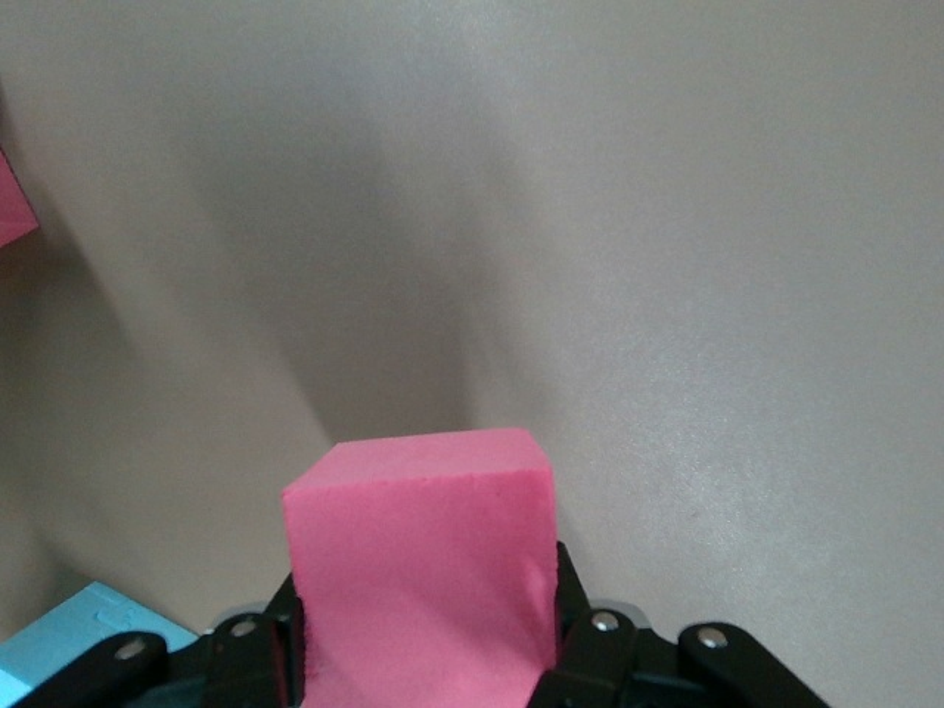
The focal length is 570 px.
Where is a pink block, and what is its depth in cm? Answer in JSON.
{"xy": [424, 534], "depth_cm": 12.3}
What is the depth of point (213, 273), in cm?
25.2
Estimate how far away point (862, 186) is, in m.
0.221
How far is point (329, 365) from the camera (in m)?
0.252
